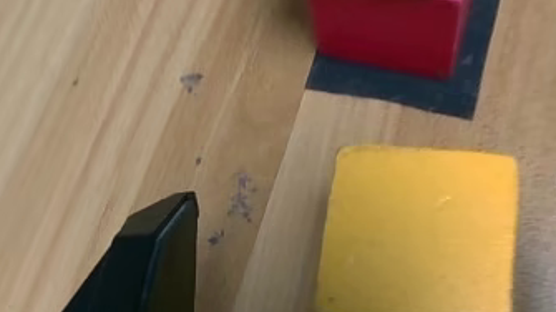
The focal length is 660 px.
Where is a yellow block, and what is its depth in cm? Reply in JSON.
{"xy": [417, 268], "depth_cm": 13.0}
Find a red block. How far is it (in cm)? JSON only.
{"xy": [369, 27], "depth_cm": 17.3}
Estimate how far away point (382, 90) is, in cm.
18.9
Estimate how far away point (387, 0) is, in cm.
16.0
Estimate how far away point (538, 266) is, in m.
0.165
